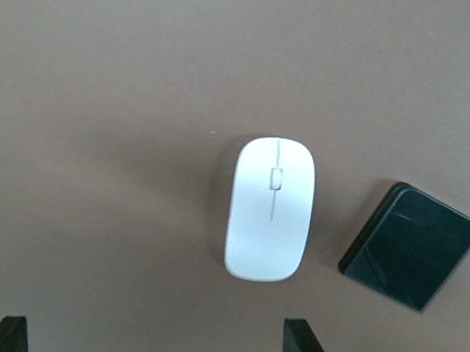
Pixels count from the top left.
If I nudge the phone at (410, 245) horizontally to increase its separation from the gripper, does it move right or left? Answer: Right.
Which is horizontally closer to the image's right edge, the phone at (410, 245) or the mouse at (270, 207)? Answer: The phone.
